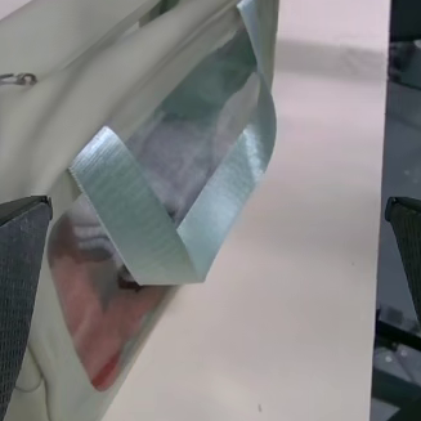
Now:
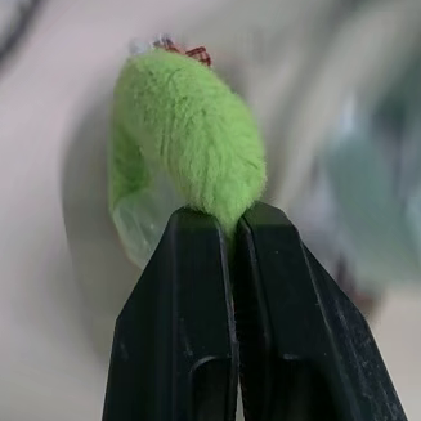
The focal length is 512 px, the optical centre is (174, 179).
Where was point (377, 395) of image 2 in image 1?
on the gripper
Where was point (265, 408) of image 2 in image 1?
on the gripper
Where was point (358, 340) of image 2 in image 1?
on the gripper
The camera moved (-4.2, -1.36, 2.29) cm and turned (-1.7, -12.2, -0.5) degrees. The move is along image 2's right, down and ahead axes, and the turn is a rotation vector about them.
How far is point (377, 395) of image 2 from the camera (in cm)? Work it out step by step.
In image 1: it moves with the camera, so can't triangulate
Depth by eye ≈ 5.8 cm
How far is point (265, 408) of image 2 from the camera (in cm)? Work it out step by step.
In image 1: it moves with the camera, so can't triangulate
Depth by eye ≈ 6.5 cm
